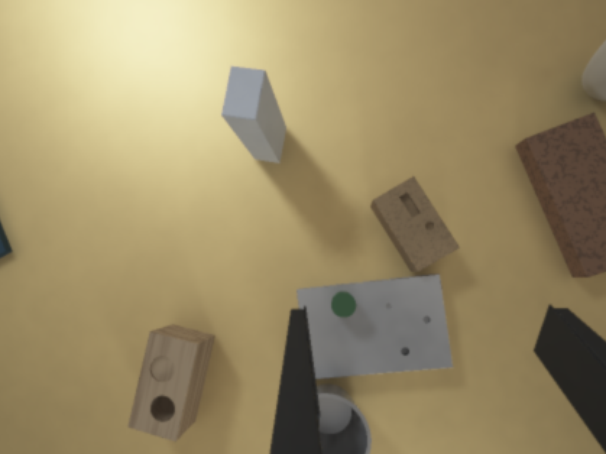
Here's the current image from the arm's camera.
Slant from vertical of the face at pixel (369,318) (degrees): 90
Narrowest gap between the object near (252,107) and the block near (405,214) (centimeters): 9.7
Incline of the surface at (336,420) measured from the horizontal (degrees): 0
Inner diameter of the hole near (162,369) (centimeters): 2.3
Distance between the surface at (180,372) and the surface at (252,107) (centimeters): 23.1
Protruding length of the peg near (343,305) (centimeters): 3.2
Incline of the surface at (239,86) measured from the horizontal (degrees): 0
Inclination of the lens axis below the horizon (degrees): 83
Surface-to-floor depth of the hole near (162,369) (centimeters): 0.3
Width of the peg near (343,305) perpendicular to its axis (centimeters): 2.1
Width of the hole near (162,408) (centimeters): 2.3
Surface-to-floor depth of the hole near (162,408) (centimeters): 2.4
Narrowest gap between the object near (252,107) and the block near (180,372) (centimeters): 17.8
